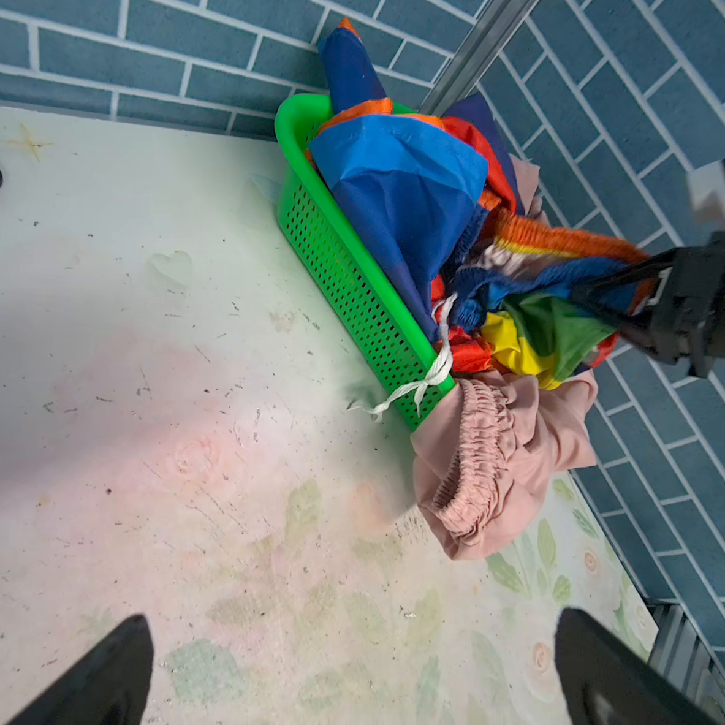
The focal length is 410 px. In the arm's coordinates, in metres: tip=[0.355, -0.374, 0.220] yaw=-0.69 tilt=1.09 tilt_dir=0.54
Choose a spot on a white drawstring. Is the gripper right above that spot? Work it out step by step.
White drawstring: pixel (439, 371)
Where the gripper would land: (159, 642)
Error right in the image ≈ 0.148 m
Error up in the image ≈ 0.169 m
Image right, in the arm's axes = (cos(yaw), sin(yaw)) = (cos(-0.69), sin(-0.69)) = (0.771, -0.637)
Image up, in the arm's axes = (-sin(yaw), cos(yaw)) = (0.637, 0.771)
Move = error right × image right + error up × image up = 0.148 × (0.771, -0.637) + 0.169 × (0.637, 0.771) = (0.222, 0.036) m
New position = tip + move = (0.355, -0.374) + (0.222, 0.036) = (0.577, -0.338) m
Length of the move = √(0.222² + 0.036²) = 0.225 m
Lined up (within 0.02 m)? 0.225 ≥ 0.02, so no
